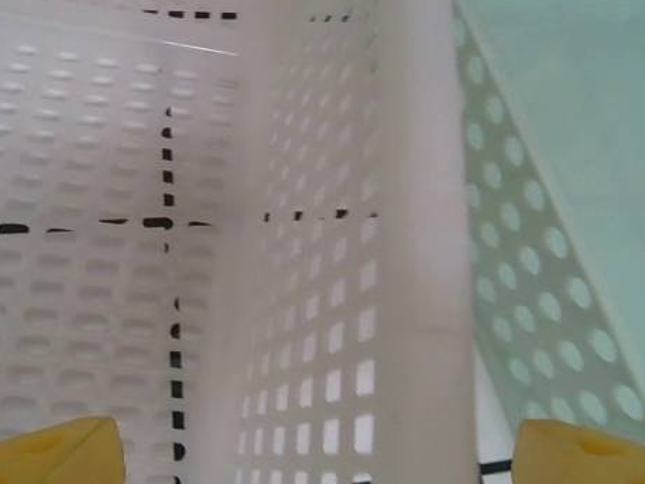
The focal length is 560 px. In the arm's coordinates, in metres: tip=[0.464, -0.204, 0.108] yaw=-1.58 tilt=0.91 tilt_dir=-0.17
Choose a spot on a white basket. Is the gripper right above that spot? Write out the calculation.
White basket: pixel (198, 86)
Where the gripper would land: (268, 465)
Error right in the picture ≈ -0.030 m
Error up in the picture ≈ 0.145 m
Picture right, in the arm's axes = (cos(yaw), sin(yaw)) = (cos(-1.58), sin(-1.58)) = (-0.009, -1.000)
Picture up, in the arm's axes = (-sin(yaw), cos(yaw)) = (1.000, -0.009)
Move = error right × picture right + error up × picture up = -0.030 × (-0.009, -1.000) + 0.145 × (1.000, -0.009) = (0.145, 0.029) m
Target = tip + move = (0.464, -0.204) + (0.145, 0.029) = (0.609, -0.175) m
Length of the move = √(0.145² + 0.029²) = 0.148 m
Lined up (within 0.02 m)? 0.148 ≥ 0.02, so no
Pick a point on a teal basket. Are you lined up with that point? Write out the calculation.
Teal basket: pixel (613, 19)
Where the gripper would land: (268, 465)
Error right in the picture ≈ 0.176 m
Error up in the picture ≈ 0.218 m
Picture right, in the arm's axes = (cos(yaw), sin(yaw)) = (cos(-1.58), sin(-1.58)) = (-0.009, -1.000)
Picture up, in the arm's axes = (-sin(yaw), cos(yaw)) = (1.000, -0.009)
Move = error right × picture right + error up × picture up = 0.176 × (-0.009, -1.000) + 0.218 × (1.000, -0.009) = (0.216, -0.178) m
Target = tip + move = (0.464, -0.204) + (0.216, -0.178) = (0.680, -0.382) m
Length of the move = √(0.216² + (-0.178)²) = 0.280 m
Lined up (within 0.02 m)? 0.280 ≥ 0.02, so no
